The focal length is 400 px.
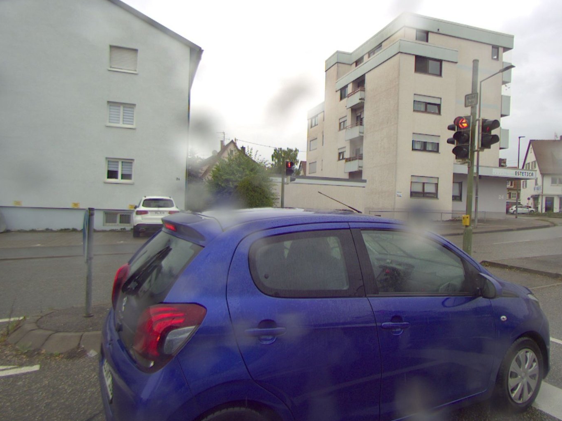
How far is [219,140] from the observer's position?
68660 millimetres

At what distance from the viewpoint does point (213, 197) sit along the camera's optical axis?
18419mm

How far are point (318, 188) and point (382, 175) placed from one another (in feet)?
39.0

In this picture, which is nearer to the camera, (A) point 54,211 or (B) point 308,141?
(A) point 54,211

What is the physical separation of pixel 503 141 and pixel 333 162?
1486cm

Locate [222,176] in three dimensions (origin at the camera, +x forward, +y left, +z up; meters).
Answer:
(18.04, 2.57, 1.45)

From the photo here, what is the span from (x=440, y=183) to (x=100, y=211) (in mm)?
23296

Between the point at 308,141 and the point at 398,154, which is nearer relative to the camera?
the point at 398,154

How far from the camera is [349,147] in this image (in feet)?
118

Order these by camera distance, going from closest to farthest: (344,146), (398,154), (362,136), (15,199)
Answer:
(15,199), (398,154), (362,136), (344,146)

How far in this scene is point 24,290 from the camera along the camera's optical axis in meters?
18.9

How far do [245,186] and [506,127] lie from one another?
28.0 meters

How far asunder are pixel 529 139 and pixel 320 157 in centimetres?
4678

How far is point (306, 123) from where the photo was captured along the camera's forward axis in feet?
170

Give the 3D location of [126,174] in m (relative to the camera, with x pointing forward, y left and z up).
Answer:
(22.55, 8.42, 1.91)

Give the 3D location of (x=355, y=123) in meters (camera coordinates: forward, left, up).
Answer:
(33.81, -6.27, 7.03)

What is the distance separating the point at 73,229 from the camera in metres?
19.6

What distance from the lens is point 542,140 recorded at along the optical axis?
70011mm

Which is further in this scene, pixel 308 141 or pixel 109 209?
pixel 308 141

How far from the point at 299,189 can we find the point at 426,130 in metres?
14.8

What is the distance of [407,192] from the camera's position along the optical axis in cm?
2938

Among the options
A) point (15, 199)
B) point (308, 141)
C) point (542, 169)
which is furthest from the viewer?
point (542, 169)

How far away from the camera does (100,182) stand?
19.8 meters
